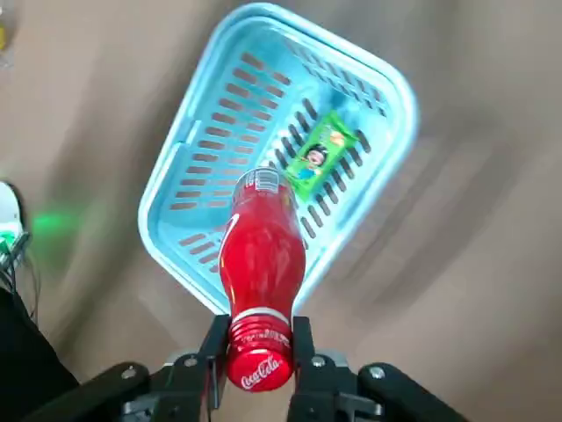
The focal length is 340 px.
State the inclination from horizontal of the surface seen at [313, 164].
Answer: 2°
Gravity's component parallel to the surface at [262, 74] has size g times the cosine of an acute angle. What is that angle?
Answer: 5°
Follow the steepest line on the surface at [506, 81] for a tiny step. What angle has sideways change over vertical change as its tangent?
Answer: 90°
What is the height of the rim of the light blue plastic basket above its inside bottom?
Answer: 7.0 in
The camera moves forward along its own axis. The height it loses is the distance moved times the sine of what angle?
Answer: 65°
